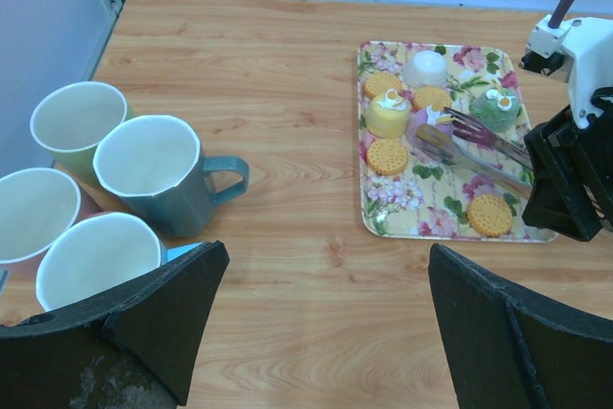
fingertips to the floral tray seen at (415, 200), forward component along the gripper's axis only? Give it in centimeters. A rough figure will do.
Approximately 18 cm.

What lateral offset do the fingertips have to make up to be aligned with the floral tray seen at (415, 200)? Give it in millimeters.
101 mm to the right to line up with the floral tray seen at (415, 200).

